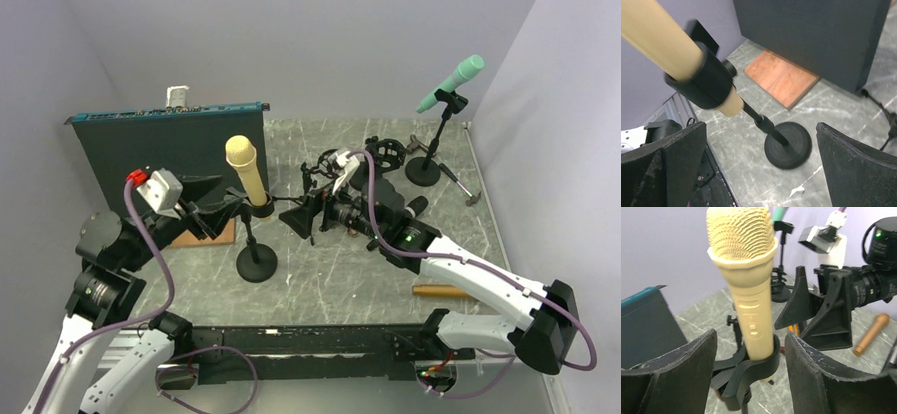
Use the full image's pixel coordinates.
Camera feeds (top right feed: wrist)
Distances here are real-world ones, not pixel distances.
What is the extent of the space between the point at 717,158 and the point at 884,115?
407 millimetres

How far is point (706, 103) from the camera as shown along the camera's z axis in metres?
0.16

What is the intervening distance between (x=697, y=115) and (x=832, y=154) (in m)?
0.57

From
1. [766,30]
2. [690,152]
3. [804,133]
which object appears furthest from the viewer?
[766,30]

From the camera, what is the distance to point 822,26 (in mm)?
358

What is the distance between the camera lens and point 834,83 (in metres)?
0.42

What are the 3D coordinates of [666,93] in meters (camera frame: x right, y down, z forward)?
(-0.344, -0.038, 0.710)

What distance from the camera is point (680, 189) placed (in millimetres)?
109

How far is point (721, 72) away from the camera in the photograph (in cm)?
15.8

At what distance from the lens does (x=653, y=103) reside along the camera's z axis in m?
0.70

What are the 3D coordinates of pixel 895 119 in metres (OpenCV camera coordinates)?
(0.214, 0.025, 0.280)

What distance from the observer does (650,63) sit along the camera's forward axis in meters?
0.62

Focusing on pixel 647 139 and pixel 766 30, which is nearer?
pixel 647 139

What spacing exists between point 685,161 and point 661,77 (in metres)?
0.64

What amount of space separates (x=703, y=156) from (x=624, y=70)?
37.1cm

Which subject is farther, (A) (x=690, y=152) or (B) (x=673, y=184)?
(A) (x=690, y=152)

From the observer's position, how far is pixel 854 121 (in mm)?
385
